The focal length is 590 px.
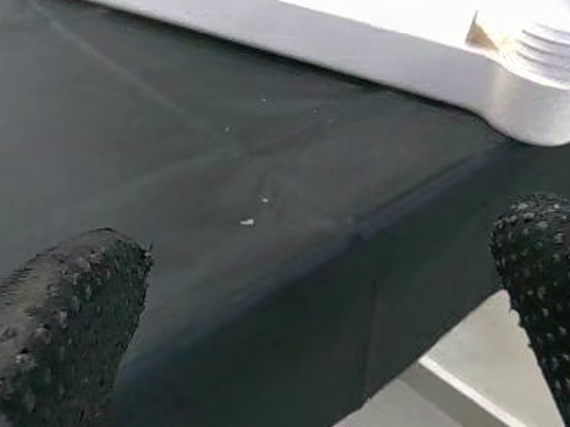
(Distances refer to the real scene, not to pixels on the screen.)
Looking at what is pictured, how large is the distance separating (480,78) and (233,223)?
190 mm

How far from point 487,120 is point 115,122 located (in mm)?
215

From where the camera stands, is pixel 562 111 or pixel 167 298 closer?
pixel 167 298

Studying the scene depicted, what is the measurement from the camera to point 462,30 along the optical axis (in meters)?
0.37

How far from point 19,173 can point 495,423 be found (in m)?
0.87

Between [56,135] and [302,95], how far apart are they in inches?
5.61

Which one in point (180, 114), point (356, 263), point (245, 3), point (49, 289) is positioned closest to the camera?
point (49, 289)

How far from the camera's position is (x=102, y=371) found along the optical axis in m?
0.08

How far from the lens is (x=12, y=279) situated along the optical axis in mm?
77

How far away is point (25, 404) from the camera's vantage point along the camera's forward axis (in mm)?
61

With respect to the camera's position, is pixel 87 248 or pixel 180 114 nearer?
pixel 87 248

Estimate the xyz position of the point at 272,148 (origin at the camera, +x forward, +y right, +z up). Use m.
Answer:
(0.302, -0.006, 0.033)

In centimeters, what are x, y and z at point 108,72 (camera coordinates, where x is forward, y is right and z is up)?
(34.4, -10.4, 8.3)

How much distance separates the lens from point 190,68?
1.186ft

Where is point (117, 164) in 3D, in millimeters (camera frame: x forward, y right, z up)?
(272, -78, 23)

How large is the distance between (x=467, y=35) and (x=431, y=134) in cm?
7.4

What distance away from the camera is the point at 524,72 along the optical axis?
325 millimetres

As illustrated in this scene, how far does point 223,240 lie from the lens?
23.8 centimetres

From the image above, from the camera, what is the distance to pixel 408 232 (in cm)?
28.3

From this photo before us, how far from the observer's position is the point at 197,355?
204 millimetres

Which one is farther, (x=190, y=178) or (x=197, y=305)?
(x=190, y=178)

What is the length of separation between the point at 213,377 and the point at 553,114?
0.24 m

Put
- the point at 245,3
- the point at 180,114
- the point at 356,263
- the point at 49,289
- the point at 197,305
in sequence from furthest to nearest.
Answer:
1. the point at 245,3
2. the point at 180,114
3. the point at 356,263
4. the point at 197,305
5. the point at 49,289
